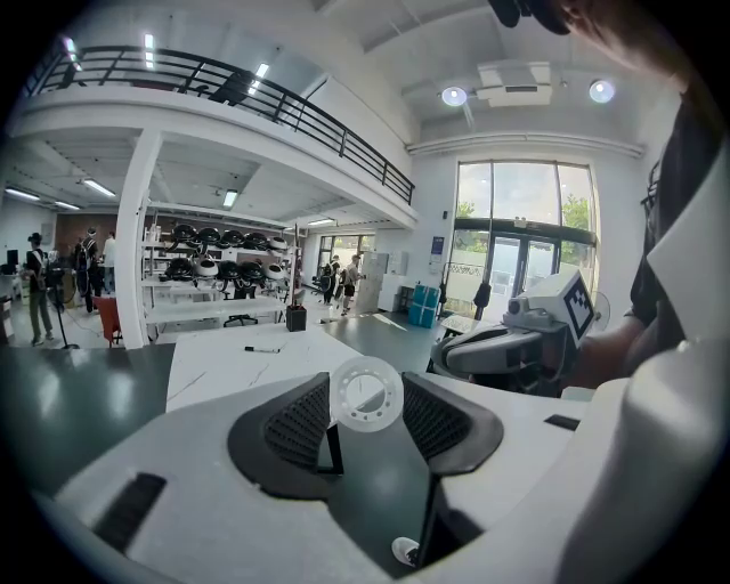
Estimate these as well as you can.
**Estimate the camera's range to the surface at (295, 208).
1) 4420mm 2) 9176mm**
1

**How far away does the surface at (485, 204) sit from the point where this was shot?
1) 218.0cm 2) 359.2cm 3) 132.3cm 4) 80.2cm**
2

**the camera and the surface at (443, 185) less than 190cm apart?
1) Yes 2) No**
2

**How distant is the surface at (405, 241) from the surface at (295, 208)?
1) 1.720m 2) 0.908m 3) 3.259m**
3

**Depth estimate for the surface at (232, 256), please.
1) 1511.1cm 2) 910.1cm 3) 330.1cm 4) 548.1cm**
4

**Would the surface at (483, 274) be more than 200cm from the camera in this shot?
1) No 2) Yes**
2

